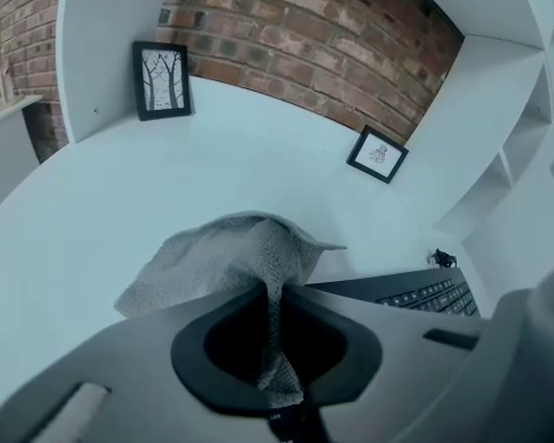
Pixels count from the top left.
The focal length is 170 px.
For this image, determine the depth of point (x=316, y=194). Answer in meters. approximately 0.268 meters
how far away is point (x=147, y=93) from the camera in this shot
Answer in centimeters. approximately 21.6 centimeters
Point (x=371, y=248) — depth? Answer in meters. approximately 0.229 meters
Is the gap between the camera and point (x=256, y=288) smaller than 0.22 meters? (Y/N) Y
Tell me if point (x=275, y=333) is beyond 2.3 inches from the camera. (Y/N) Y
